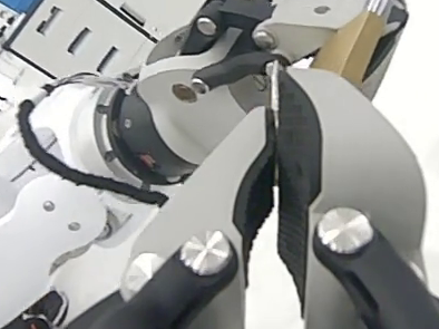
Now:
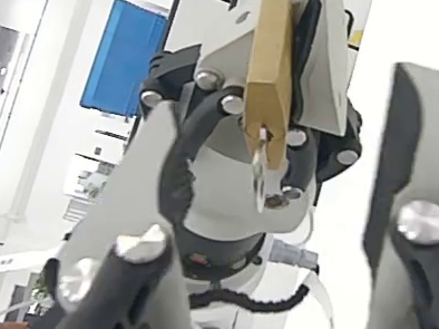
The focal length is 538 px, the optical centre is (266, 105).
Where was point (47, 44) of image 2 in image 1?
out of view
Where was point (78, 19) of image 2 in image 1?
out of view
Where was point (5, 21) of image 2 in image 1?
out of view
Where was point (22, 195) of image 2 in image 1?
out of view
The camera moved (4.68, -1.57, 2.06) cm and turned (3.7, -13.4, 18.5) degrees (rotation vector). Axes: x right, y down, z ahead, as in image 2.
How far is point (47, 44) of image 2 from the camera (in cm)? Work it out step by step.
Match in image 1: out of view, so can't triangulate
Estimated depth ≈ 605.3 cm
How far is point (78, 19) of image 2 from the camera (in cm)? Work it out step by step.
Match in image 1: out of view, so can't triangulate
Estimated depth ≈ 608.5 cm
